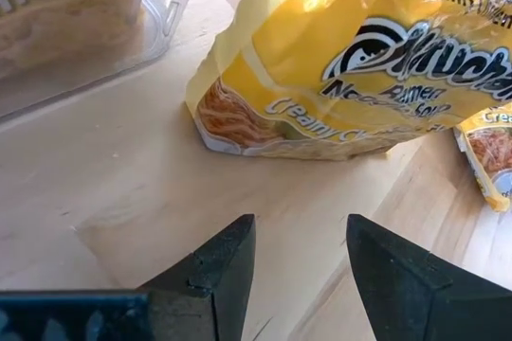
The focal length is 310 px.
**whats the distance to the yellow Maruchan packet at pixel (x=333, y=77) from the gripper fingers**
2.0 inches

